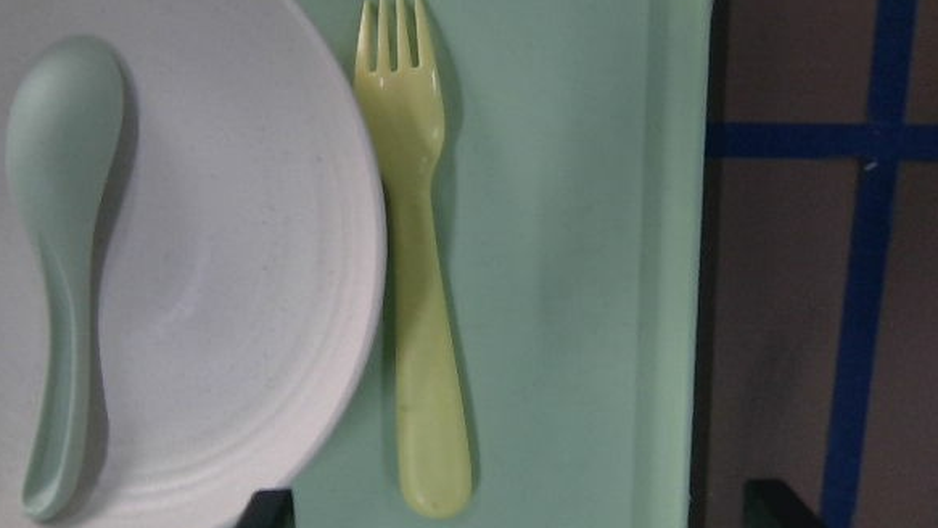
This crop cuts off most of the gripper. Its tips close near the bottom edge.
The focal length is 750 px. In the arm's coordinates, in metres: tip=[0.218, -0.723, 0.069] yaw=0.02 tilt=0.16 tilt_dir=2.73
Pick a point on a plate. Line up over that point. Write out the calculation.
Plate: pixel (242, 222)
Spot straight below the gripper: (532, 417)
Offset right in the picture ≈ -0.085 m
Offset up in the picture ≈ 0.061 m
Picture right, in the arm's axes = (cos(yaw), sin(yaw)) = (cos(0.02), sin(0.02)) = (1.000, 0.020)
Picture up, in the arm's axes = (-sin(yaw), cos(yaw)) = (-0.020, 1.000)
Move = offset right * picture right + offset up * picture up = -0.085 * (1.000, 0.020) + 0.061 * (-0.020, 1.000) = (-0.086, 0.059) m
New position = tip + move = (0.218, -0.723) + (-0.086, 0.059) = (0.132, -0.664) m
Length of the move = sqrt((-0.086)^2 + 0.059^2) = 0.104 m
Lined up before the move (within 0.02 m)? 0.104 >= 0.02, so no
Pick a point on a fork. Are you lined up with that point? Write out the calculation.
Fork: pixel (399, 95)
Spot straight below the gripper: (532, 417)
Offset right in the picture ≈ -0.035 m
Offset up in the picture ≈ 0.096 m
Picture right, in the arm's axes = (cos(yaw), sin(yaw)) = (cos(0.02), sin(0.02)) = (1.000, 0.020)
Picture up, in the arm's axes = (-sin(yaw), cos(yaw)) = (-0.020, 1.000)
Move = offset right * picture right + offset up * picture up = -0.035 * (1.000, 0.020) + 0.096 * (-0.020, 1.000) = (-0.037, 0.095) m
New position = tip + move = (0.218, -0.723) + (-0.037, 0.095) = (0.181, -0.628) m
Length of the move = sqrt((-0.037)^2 + 0.095^2) = 0.102 m
Lined up (within 0.02 m)? 0.102 >= 0.02, so no
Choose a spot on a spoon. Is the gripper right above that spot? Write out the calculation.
Spoon: pixel (66, 107)
Spot straight below the gripper: (532, 417)
Offset right in the picture ≈ -0.132 m
Offset up in the picture ≈ 0.097 m
Picture right, in the arm's axes = (cos(yaw), sin(yaw)) = (cos(0.02), sin(0.02)) = (1.000, 0.020)
Picture up, in the arm's axes = (-sin(yaw), cos(yaw)) = (-0.020, 1.000)
Move = offset right * picture right + offset up * picture up = -0.132 * (1.000, 0.020) + 0.097 * (-0.020, 1.000) = (-0.134, 0.094) m
New position = tip + move = (0.218, -0.723) + (-0.134, 0.094) = (0.084, -0.629) m
Length of the move = sqrt((-0.134)^2 + 0.094^2) = 0.164 m
Lined up (within 0.02 m)? 0.164 >= 0.02, so no
